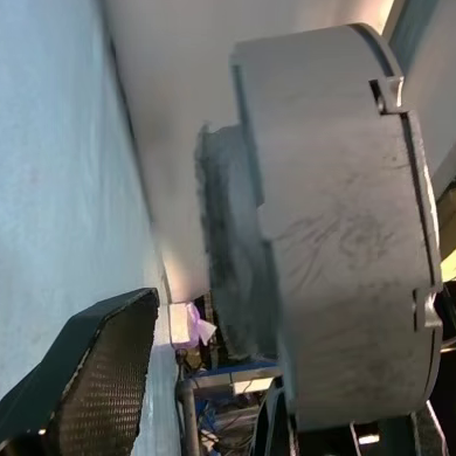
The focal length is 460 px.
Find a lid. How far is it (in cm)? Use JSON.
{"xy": [407, 186], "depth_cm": 8.5}
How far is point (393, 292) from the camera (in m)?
0.09
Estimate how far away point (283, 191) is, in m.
0.08
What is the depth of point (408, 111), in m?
0.09
